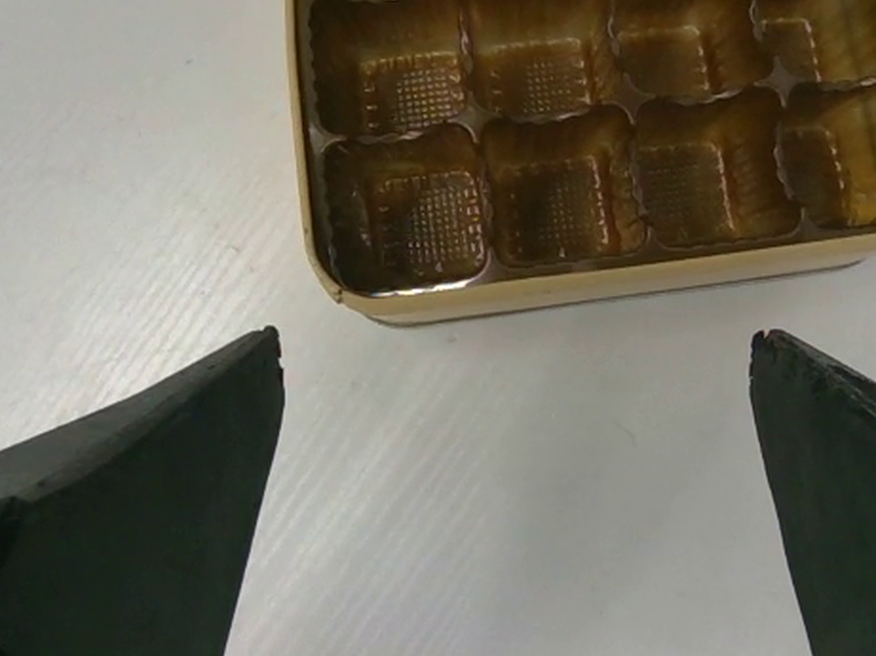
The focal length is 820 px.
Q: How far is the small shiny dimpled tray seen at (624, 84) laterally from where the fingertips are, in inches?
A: About 1.2 in to the right.
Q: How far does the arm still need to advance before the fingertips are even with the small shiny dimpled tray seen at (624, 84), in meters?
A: 0.096 m more.
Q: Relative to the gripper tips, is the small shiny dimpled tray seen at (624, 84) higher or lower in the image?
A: The small shiny dimpled tray seen at (624, 84) is higher in the image.
